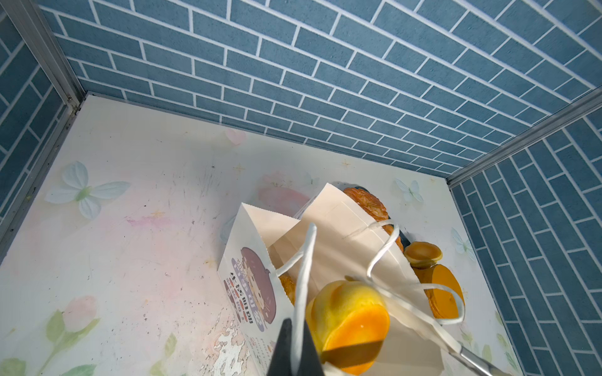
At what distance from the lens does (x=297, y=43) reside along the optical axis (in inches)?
16.39

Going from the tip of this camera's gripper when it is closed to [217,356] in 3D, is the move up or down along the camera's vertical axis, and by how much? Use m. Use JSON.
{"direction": "down", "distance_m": 0.189}

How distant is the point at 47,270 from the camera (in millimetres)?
327

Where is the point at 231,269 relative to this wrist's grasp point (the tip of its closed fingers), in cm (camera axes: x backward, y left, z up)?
(-14.6, 7.0, -1.8)

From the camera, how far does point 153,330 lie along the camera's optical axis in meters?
0.34

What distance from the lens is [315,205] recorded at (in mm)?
225

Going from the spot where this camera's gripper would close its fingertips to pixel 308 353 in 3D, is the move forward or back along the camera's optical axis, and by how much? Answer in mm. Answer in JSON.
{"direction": "back", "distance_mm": 22}

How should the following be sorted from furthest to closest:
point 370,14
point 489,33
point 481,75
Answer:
point 481,75 > point 489,33 > point 370,14

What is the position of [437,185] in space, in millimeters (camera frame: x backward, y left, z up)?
(-791, -540, 66)

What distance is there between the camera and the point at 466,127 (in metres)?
0.63

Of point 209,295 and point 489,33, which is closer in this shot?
point 209,295

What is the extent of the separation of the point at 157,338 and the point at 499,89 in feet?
2.91

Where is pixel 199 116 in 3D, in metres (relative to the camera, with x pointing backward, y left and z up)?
(-0.546, 0.244, 0.211)

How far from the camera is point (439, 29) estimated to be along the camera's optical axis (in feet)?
1.34

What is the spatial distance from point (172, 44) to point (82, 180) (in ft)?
0.97

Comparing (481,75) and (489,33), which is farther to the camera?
(481,75)

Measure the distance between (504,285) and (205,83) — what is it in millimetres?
1027

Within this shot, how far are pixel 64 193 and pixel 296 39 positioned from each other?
0.50 metres

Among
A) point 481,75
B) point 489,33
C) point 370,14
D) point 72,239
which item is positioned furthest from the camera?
point 481,75

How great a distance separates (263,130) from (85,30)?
37.6 centimetres

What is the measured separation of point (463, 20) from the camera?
1.305 feet

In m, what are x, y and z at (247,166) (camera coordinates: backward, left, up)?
(-0.539, 0.118, 0.088)

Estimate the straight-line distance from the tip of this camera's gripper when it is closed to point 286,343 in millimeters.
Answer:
18

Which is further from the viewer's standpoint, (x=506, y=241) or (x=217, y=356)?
(x=506, y=241)

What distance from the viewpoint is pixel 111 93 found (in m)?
0.49

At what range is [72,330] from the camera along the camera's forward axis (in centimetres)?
30.9

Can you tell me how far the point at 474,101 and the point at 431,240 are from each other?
38.3cm
